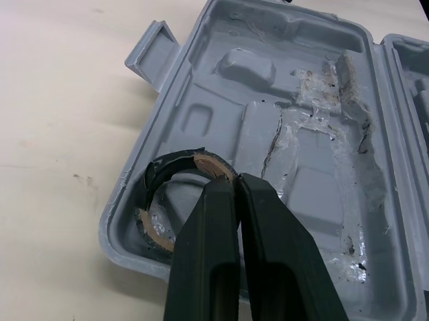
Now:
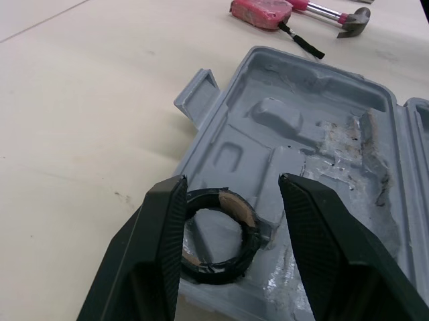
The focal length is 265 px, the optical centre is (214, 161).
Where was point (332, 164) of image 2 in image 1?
[310, 115]
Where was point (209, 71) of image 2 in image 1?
[163, 23]
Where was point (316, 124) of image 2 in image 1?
[290, 73]
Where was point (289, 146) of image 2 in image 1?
[263, 101]
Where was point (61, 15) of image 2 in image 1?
out of view
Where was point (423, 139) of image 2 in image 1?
[403, 77]
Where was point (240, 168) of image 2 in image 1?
[211, 130]
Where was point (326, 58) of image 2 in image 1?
[295, 1]
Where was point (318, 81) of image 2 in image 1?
[289, 26]
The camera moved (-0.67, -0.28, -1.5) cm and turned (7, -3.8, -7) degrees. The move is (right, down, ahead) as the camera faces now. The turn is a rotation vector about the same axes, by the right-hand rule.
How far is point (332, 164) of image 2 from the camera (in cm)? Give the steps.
Match in image 1: (310, 115)
Lens distortion: small
Corrected for the turn = (310, 115) rotated by (-7, 3.8, 7) degrees = (332, 160)
Disparity in y = 160 - 164 = -4 px, too small to triangulate
Estimated depth ~ 17.8 cm
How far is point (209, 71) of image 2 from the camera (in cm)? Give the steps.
Match in image 1: (163, 23)
Lens distortion: small
Corrected for the turn = (163, 23) rotated by (-7, 3.8, 7) degrees = (197, 59)
Disparity in x = 197 - 209 = -12 px
Pixels from centre = 197 - 214 = -17 px
Depth = (focal length * move right - pixels from centre * move ahead) / disparity = (265 * (-0.67) - (-17) * (-1.5)) / (-12) = (-177.55 - 25.5) / (-12) = -203.05 / (-12) = 16.9 cm
